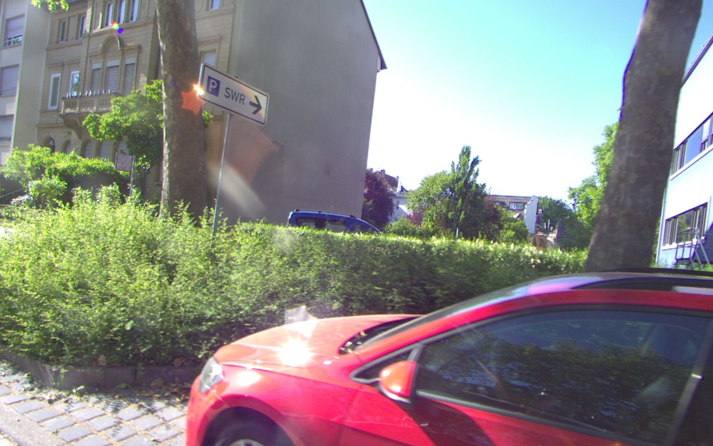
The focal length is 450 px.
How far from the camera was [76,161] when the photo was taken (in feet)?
65.5

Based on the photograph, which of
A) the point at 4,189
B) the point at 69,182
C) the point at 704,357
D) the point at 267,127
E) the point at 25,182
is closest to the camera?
the point at 704,357

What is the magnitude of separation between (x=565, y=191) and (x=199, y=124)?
156ft

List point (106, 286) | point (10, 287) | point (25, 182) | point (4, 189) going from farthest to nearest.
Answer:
point (4, 189) > point (25, 182) > point (106, 286) > point (10, 287)

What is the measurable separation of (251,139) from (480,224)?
2575 centimetres

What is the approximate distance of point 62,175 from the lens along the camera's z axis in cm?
1852

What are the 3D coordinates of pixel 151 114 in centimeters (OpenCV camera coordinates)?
(-788, -400, 1723)

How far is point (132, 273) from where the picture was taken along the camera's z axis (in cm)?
478

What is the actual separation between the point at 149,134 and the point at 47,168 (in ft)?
18.9

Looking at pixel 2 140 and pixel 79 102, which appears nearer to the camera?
pixel 79 102

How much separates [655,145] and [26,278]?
246 inches

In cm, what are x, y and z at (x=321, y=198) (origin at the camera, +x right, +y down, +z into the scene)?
(-191, -129, 2470)

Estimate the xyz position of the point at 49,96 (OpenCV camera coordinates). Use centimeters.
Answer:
(-1742, -689, 2522)

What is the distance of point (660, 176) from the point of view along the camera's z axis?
4.14 metres

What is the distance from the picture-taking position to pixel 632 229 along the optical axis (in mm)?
4136

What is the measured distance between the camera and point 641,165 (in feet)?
13.5

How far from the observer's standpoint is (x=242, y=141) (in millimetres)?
19011

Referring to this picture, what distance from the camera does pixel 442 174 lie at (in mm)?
44929

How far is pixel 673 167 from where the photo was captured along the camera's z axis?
4121 millimetres

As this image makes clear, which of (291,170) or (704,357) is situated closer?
(704,357)

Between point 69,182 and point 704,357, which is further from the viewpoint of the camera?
point 69,182

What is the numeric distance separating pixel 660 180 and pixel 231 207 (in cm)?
1662

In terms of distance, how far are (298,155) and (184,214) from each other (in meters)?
16.3
